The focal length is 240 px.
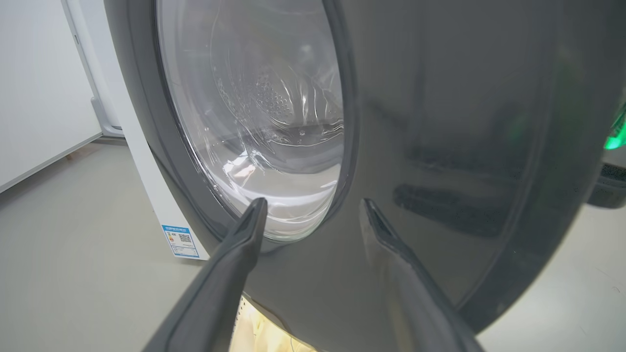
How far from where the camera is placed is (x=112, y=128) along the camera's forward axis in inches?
44.16

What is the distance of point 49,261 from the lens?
0.600 m

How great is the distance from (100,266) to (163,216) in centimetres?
26.7

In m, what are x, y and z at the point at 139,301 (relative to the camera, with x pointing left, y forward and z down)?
(0.384, 0.529, 0.293)

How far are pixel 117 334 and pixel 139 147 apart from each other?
384 mm

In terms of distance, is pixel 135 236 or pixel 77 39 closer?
pixel 135 236

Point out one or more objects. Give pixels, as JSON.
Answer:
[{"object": "washing machine", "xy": [155, 176]}]

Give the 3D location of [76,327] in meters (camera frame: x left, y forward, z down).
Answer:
(0.486, 0.473, 0.325)

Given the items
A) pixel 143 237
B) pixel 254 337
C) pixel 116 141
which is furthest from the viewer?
pixel 116 141

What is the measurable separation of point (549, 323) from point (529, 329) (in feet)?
0.204

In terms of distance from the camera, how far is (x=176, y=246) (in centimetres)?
57.8

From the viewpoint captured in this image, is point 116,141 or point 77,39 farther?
point 116,141

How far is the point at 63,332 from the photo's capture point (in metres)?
0.462

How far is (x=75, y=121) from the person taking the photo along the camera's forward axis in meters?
0.973

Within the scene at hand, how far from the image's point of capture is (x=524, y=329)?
51.1 centimetres

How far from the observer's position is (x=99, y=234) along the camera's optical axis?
27.00 inches

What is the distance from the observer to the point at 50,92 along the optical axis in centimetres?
85.8

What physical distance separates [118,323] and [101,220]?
39.1cm
